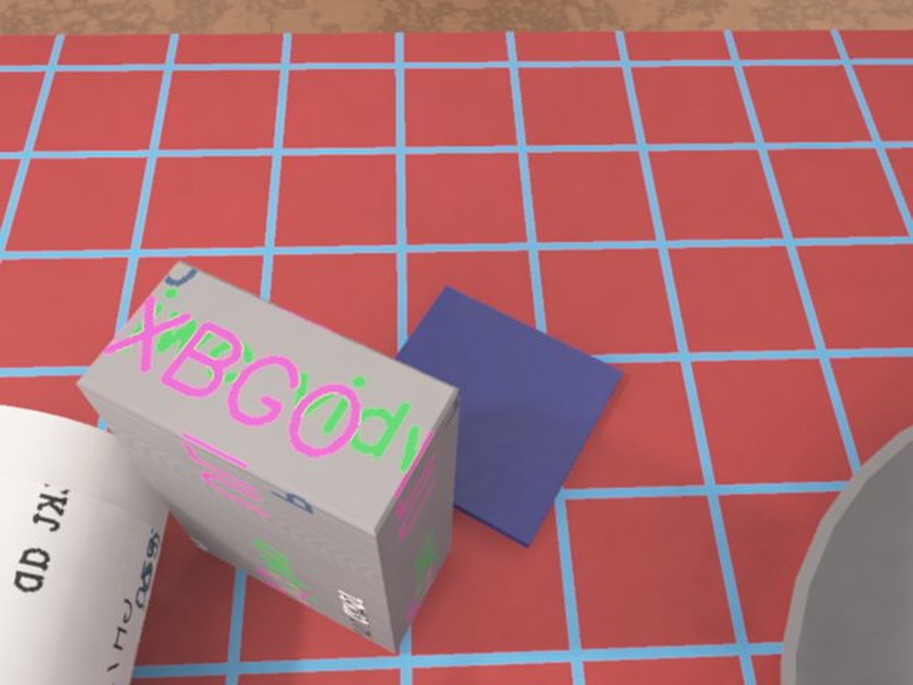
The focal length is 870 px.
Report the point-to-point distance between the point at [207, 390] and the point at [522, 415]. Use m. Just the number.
0.119

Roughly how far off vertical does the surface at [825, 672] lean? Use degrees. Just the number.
43

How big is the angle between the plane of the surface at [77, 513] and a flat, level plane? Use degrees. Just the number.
47

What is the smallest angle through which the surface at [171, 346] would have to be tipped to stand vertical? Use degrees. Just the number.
90

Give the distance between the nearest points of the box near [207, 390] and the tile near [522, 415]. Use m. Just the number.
0.011

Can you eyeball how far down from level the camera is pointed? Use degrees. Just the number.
59

